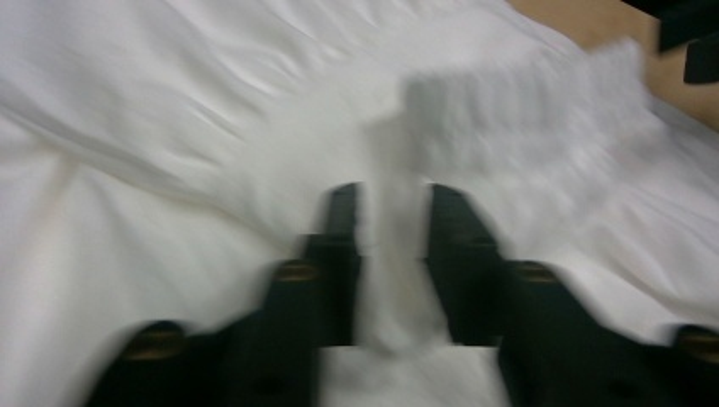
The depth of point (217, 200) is 20.1 cm.
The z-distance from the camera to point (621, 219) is 23.2 cm.
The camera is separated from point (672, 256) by 21.7 cm.
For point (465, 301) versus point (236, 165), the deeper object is point (236, 165).
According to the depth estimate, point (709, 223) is 23.2 cm from the camera.
